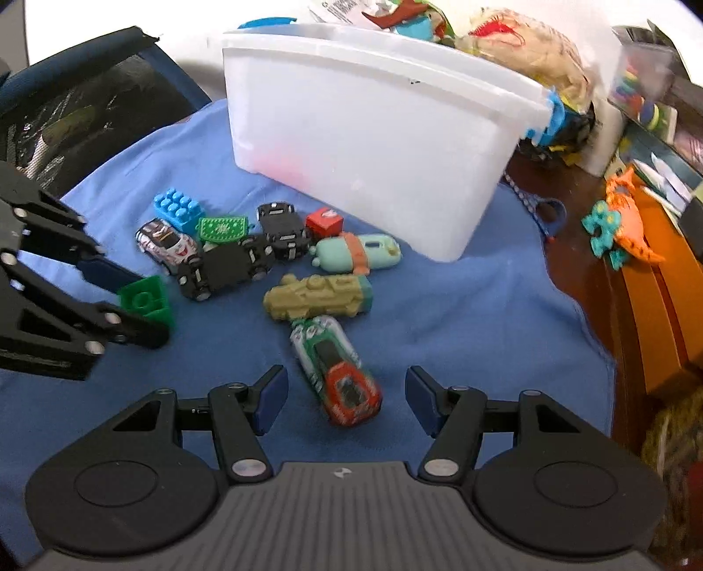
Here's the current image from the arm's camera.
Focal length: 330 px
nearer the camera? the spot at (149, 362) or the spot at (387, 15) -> The spot at (149, 362) is closer to the camera.
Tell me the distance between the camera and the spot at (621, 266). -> Roughly 286 mm from the viewpoint.
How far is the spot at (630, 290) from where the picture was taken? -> I'd say 260 mm.
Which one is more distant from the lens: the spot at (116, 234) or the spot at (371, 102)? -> The farther one is the spot at (116, 234).
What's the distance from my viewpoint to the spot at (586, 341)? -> About 207 mm from the camera.
